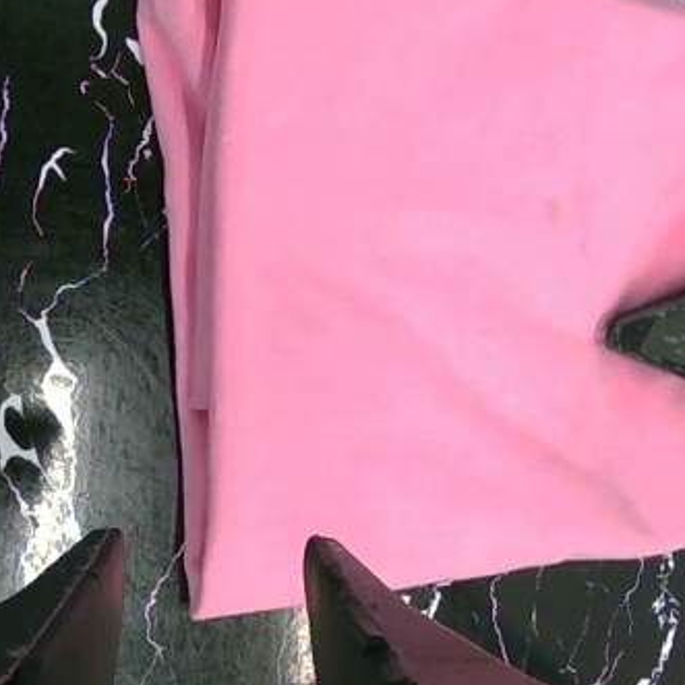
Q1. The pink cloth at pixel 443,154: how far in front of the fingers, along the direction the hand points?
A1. Around 0.17m forward.

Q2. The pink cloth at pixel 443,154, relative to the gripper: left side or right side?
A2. Confirmed: right.

